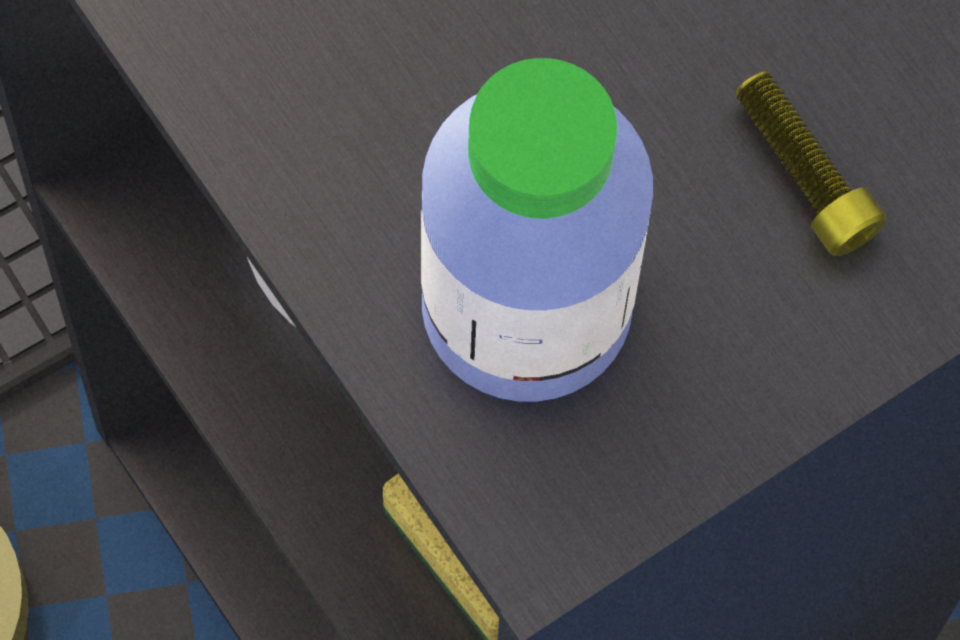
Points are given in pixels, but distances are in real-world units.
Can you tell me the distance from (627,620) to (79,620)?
0.552 metres

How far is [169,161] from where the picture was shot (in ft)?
3.559

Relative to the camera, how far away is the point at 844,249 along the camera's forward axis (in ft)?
2.556

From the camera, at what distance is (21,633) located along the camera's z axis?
4.307 ft

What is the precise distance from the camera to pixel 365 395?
0.772 m

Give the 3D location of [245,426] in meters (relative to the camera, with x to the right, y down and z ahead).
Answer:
(-0.073, 0.033, 1.056)

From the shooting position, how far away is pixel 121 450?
1.338m

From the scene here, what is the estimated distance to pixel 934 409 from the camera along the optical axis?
2.682 ft

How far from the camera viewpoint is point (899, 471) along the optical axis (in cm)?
86.1

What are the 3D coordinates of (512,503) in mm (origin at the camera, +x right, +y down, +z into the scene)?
(7, 41, 764)

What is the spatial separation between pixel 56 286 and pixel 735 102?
0.441 m

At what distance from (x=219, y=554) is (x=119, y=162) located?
279mm

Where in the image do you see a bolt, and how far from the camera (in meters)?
[812,169], 0.780 meters

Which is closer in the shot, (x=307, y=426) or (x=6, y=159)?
(x=307, y=426)

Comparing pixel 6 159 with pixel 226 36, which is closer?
pixel 226 36

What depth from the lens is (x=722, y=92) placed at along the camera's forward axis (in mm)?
799

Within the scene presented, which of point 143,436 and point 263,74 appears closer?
point 263,74

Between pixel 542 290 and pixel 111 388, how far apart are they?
1.997 feet
